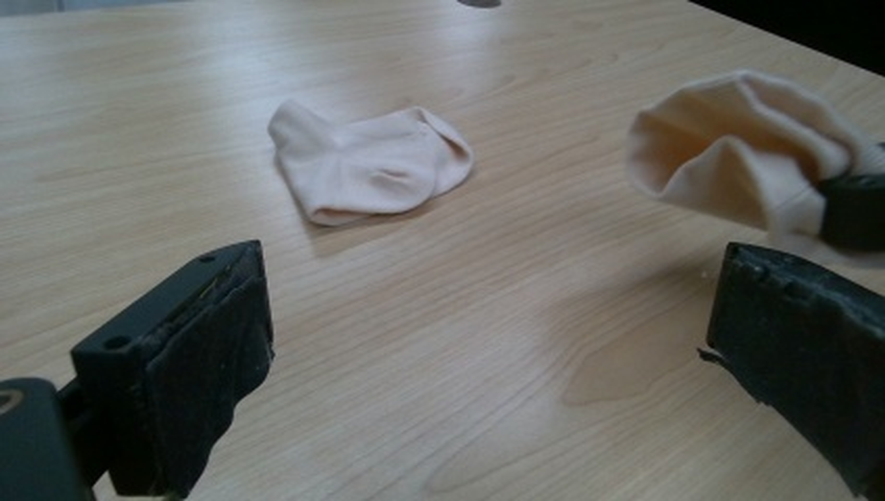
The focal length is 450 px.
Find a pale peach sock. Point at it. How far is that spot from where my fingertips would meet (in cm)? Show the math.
Where the fingertips would meet: pixel (483, 276), depth ≈ 11.2 cm
Pale peach sock: pixel (370, 165), depth ≈ 23.5 cm
Forward = object depth − fingertip depth = 23.5 − 11.2 = 12.3 cm
Right of the fingertips ≈ -4.7 cm
Down from the fingertips ≈ -5.0 cm
Total distance = √(forward² + right² + down²) = √(12.3² + (-4.7)² + (-5.0)²) = 14.1 cm
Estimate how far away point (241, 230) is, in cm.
21.1
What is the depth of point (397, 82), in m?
0.332
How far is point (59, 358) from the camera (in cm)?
15.9
